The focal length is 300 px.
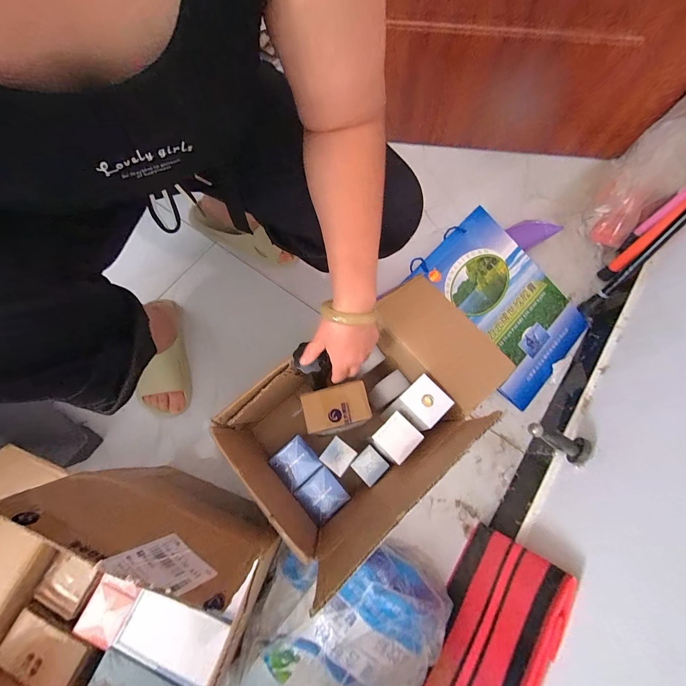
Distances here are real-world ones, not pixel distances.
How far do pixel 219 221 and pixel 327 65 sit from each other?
0.471 m

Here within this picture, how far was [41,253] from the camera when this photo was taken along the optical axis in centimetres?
30.8

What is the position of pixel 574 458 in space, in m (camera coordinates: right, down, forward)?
(0.342, 0.171, 0.447)

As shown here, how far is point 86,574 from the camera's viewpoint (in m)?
0.375

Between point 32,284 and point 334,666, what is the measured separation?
592 millimetres

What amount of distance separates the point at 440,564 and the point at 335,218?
56.1 centimetres

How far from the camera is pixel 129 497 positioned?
364 millimetres

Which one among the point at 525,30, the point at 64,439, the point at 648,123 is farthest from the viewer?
the point at 648,123

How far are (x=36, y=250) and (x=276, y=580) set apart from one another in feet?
1.692

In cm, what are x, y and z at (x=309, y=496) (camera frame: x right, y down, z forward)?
(-5.4, 24.6, 48.6)

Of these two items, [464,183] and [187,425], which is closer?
[187,425]

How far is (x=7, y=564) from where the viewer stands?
1.170 feet

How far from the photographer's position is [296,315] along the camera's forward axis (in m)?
0.726

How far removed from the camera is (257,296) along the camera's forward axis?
0.727m

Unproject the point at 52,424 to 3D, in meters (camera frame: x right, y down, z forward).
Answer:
(-0.452, 0.128, 0.471)

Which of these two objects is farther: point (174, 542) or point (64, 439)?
point (64, 439)

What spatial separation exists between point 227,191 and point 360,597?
60.5cm

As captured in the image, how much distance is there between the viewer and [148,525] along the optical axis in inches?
13.42

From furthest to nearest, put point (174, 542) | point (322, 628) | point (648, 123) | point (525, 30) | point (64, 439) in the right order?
point (648, 123) > point (525, 30) > point (64, 439) > point (322, 628) > point (174, 542)

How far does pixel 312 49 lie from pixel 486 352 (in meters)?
0.394

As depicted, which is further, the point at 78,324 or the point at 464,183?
the point at 464,183

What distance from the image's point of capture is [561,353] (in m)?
0.623

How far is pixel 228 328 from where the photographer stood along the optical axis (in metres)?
0.704
